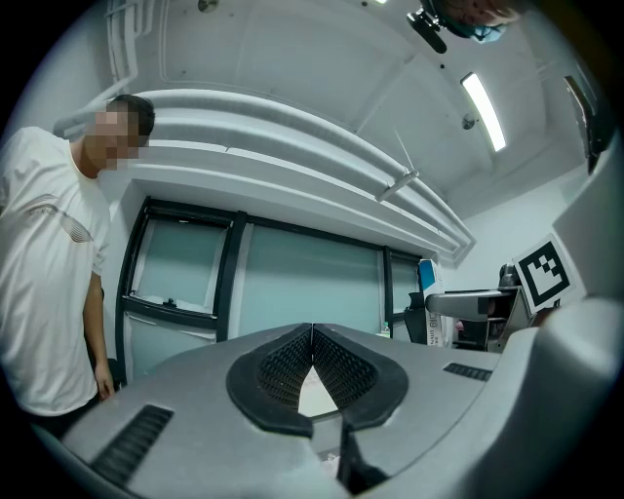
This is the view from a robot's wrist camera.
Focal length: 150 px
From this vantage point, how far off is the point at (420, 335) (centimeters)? Depth: 111.4 cm.
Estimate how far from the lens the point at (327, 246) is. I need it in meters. Maybe 1.492 m.
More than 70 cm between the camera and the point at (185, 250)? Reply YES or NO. YES
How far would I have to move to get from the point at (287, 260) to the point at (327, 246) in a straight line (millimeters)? Roughly 444 mm in a straight line.
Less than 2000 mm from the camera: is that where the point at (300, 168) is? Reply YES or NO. YES
